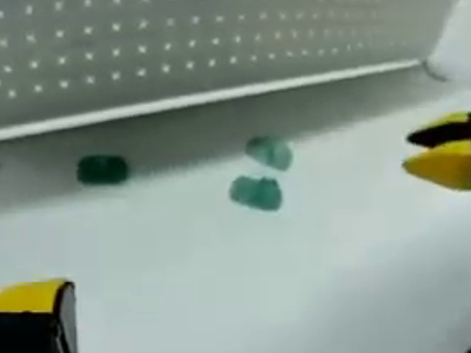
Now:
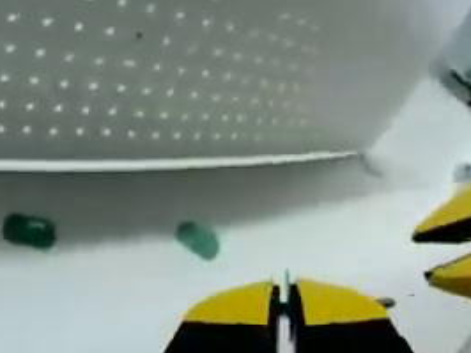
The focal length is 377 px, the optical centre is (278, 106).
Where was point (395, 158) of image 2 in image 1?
[459, 64]
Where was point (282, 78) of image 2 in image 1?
out of view
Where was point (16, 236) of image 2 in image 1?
[91, 177]
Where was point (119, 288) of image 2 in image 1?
[195, 209]
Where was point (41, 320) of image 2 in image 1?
[121, 250]
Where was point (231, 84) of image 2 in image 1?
[270, 5]
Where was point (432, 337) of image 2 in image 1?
out of view
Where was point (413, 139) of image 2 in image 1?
out of view
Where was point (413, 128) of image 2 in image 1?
out of view
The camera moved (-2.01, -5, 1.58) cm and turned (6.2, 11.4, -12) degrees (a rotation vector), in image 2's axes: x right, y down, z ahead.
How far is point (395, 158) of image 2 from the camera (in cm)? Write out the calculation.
Same point in image 1: (459, 64)
Lens distortion: too large to triangulate
Estimated depth ≈ 76.4 cm
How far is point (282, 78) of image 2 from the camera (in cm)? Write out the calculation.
Same point in image 1: out of view, so can't triangulate
Estimated depth ≈ 41.7 cm
